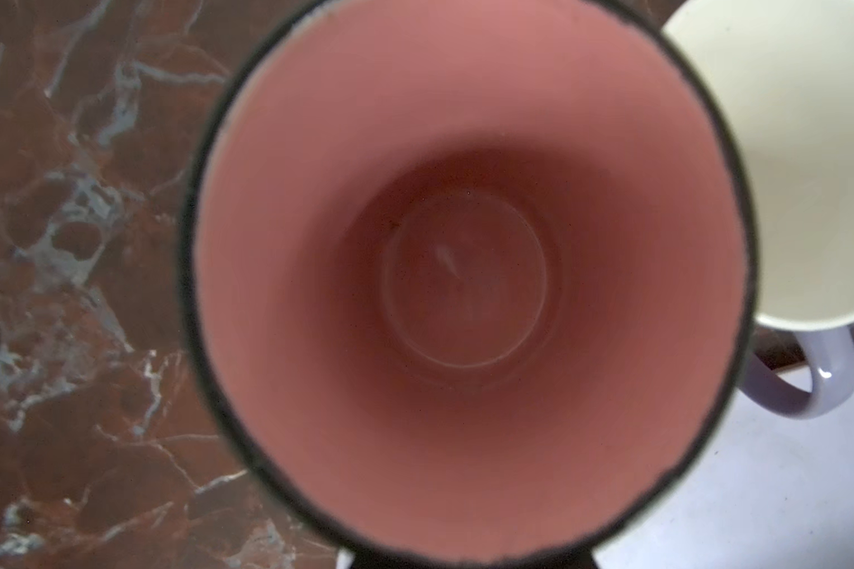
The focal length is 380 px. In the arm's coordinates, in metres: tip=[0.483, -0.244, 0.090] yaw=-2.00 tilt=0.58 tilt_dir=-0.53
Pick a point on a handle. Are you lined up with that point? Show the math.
Handle: pixel (830, 352)
Going straight down, the gripper lands at: (465, 401)
Gap right in the picture: about 0.100 m
Gap up in the picture: about 0.027 m
Picture right, in the arm's axes = (cos(yaw), sin(yaw)) = (cos(-2.00), sin(-2.00)) = (-0.416, -0.909)
Picture up, in the arm's axes = (-sin(yaw), cos(yaw)) = (0.909, -0.416)
Move = gap right * picture right + gap up * picture up = 0.100 * (-0.416, -0.909) + 0.027 * (0.909, -0.416) = (-0.017, -0.102) m
Goal = tip + move = (0.483, -0.244) + (-0.017, -0.102) = (0.466, -0.346) m
Distance to move = sqrt((-0.017)^2 + (-0.102)^2) = 0.103 m
Lined up (within 0.02 m)? 0.103 >= 0.02, so no
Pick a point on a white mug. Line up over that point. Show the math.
White mug: pixel (815, 70)
Going straight down, the gripper lands at: (465, 401)
Gap right in the picture: about 0.100 m
Gap up in the picture: about 0.104 m
Picture right, in the arm's axes = (cos(yaw), sin(yaw)) = (cos(-2.00), sin(-2.00)) = (-0.416, -0.909)
Picture up, in the arm's axes = (-sin(yaw), cos(yaw)) = (0.909, -0.416)
Move = gap right * picture right + gap up * picture up = 0.100 * (-0.416, -0.909) + 0.104 * (0.909, -0.416) = (0.053, -0.134) m
Goal = tip + move = (0.483, -0.244) + (0.053, -0.134) = (0.536, -0.378) m
Distance to move = sqrt(0.053^2 + (-0.134)^2) = 0.144 m
Lined up before moving (within 0.02 m)? 0.144 >= 0.02, so no
